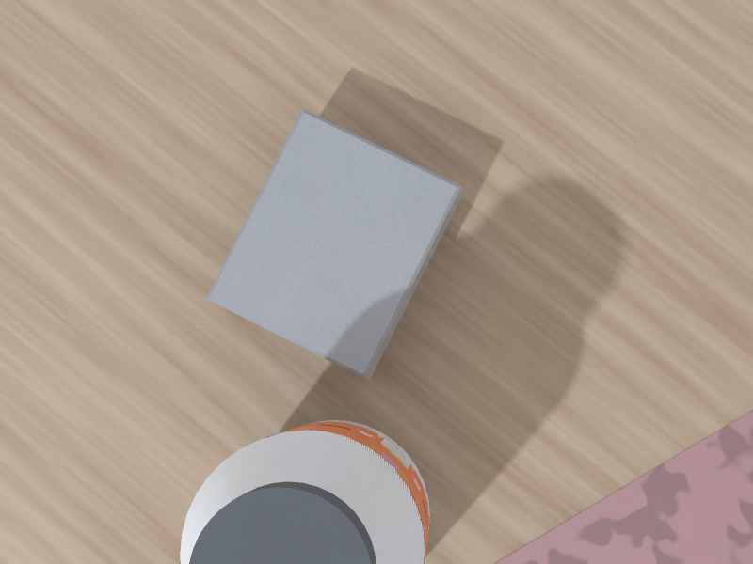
Q: Is it the block at (x=335, y=243) or the point at (x=223, y=468) that's closer to the camera?
A: point at (x=223, y=468)
Q: What is the distance between the camera and the point at (x=425, y=415) (millimetres)?
A: 352
Q: does the point at (x=436, y=76) sit further than 100 mm away from the lens
A: yes
Q: what is distance between the block at (x=335, y=243) and the point at (x=223, y=468)
Report lengths in millimetres.
A: 76
